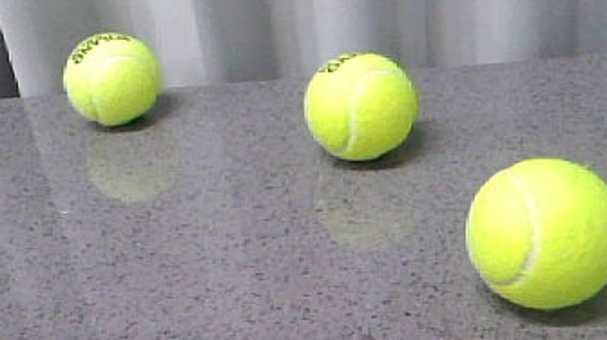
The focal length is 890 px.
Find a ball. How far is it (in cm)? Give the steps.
Pixel: (548, 221)
Edges: (547, 160), (547, 308)
Span in pixels = 308 - 160 = 148 px
Actual span ~ 6.3 cm
Distance = focal length * actual span / span in pixels = 890 * 6.3 / 148 = 37.9 cm
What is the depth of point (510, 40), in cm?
67.0
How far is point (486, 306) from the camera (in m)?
0.407
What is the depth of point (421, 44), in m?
0.704
